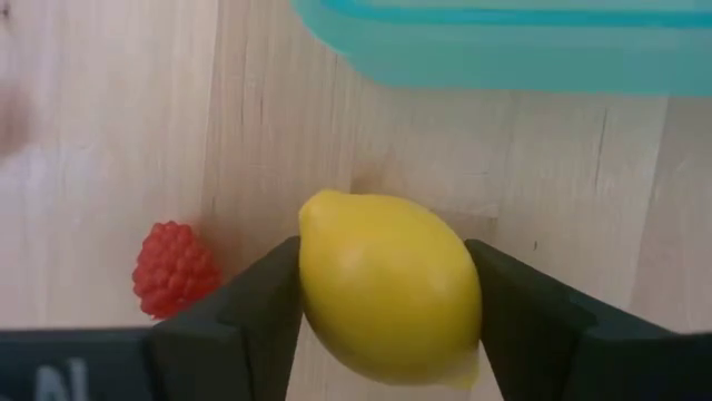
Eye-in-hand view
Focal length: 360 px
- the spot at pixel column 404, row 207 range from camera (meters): 0.09
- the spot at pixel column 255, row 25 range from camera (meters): 0.11
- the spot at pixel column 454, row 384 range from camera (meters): 0.09
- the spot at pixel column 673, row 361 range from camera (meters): 0.04
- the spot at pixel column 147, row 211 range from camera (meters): 0.12
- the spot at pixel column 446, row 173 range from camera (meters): 0.11
